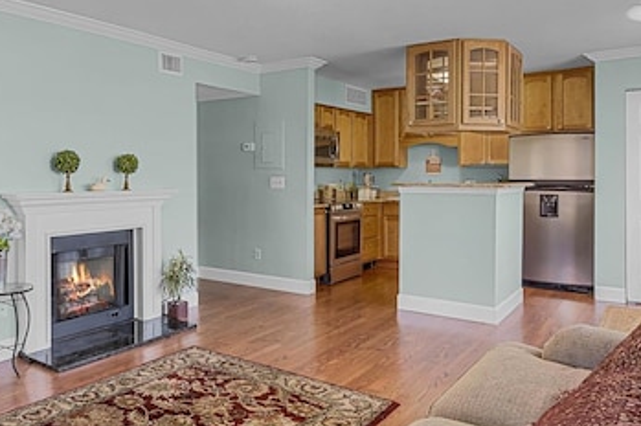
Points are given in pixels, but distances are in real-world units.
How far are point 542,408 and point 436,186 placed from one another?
11.3 feet

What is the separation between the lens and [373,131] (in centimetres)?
812

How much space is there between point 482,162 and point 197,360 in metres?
4.82

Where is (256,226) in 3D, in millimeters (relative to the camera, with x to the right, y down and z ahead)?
(-749, 147, 6433)

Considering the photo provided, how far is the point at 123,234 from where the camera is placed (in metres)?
4.56

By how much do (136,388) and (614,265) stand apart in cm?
494

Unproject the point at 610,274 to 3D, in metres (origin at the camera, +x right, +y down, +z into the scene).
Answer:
(2.83, 0.59, 6.26)

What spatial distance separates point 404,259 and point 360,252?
6.22ft

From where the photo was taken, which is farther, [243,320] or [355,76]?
[355,76]

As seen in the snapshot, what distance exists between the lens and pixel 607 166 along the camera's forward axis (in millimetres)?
6149

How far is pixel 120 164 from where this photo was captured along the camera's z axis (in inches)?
175

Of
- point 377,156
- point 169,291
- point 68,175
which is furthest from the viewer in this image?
point 377,156

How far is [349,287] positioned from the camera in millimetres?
6659

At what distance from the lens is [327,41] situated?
515cm

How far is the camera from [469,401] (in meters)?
2.11

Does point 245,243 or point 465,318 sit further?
point 245,243

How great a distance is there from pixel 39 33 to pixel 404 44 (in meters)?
3.20

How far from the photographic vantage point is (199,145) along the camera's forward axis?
22.4ft

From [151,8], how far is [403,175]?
524 centimetres

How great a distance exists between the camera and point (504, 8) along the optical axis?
427 cm

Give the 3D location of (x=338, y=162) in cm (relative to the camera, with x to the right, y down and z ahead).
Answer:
(20, -66, 738)

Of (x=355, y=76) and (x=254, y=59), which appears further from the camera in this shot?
(x=355, y=76)

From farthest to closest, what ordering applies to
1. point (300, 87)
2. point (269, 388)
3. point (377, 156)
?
point (377, 156), point (300, 87), point (269, 388)
